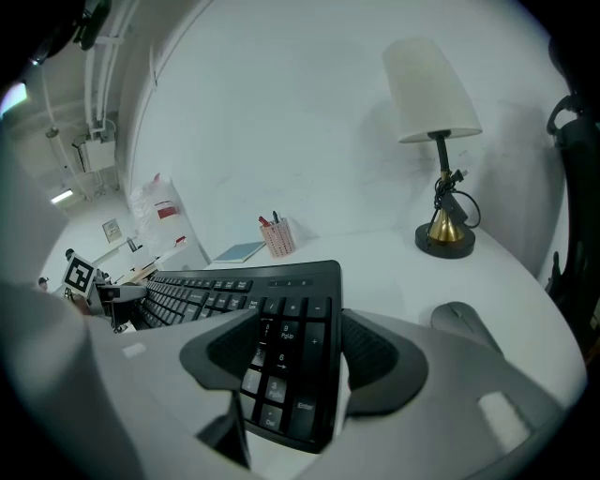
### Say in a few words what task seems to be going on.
Grasping or moving a keyboard

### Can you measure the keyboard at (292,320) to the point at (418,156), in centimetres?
42.1

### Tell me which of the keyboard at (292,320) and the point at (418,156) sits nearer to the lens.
keyboard at (292,320)

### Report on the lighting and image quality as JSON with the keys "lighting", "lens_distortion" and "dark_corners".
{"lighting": "bright indoor light", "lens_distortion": "strong fisheye", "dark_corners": true}

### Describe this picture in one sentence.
A gripper's two dark-padded fingers are at a black keyboard on a white desk, with a lamp, a pen holder and a computer mouse also on the desk.

